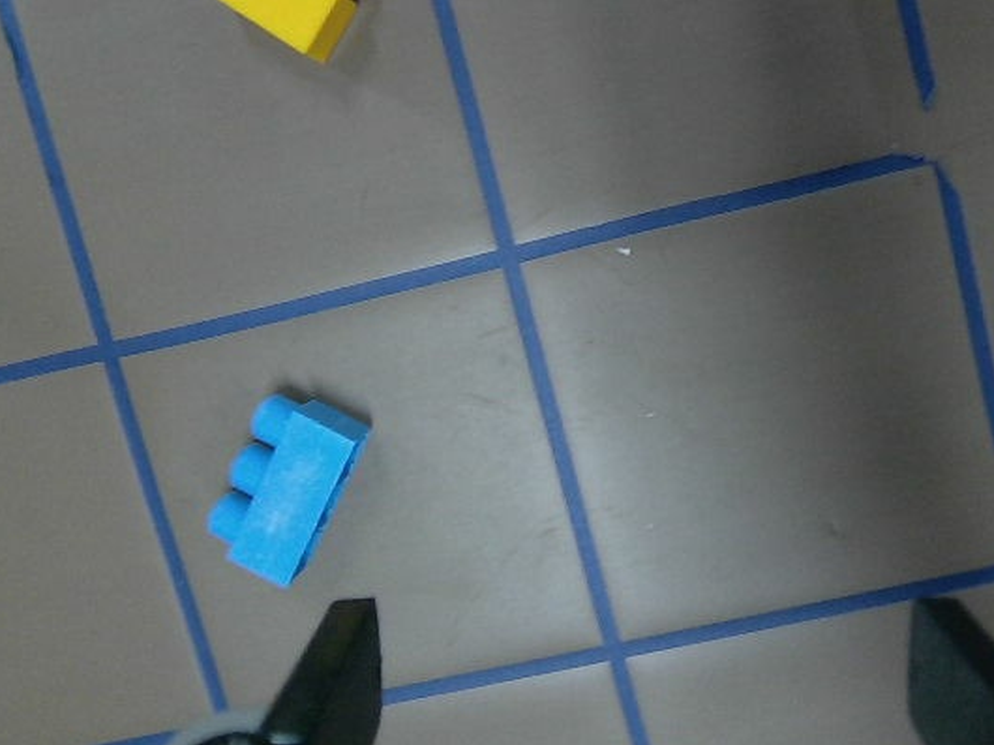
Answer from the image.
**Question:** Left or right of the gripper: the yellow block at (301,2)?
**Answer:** Left, as far as I can tell.

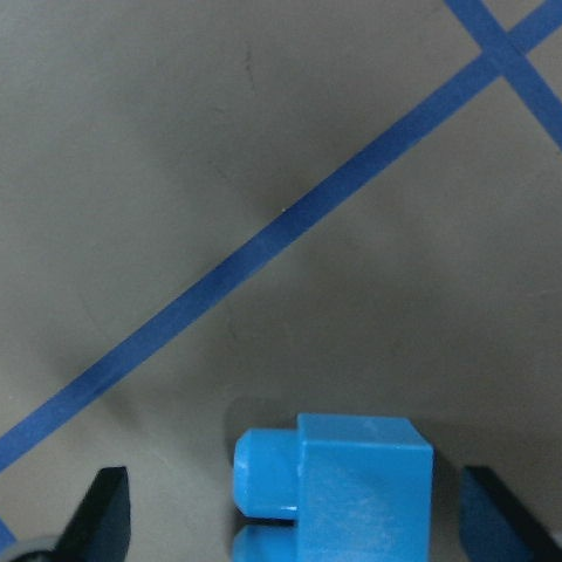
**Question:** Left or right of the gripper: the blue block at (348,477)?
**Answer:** Right, as far as I can tell.

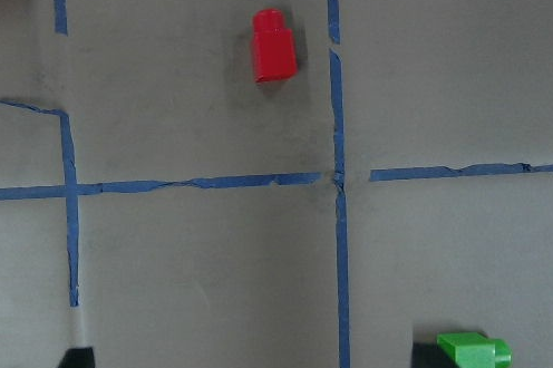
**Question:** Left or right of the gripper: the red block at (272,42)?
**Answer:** Right, as far as I can tell.

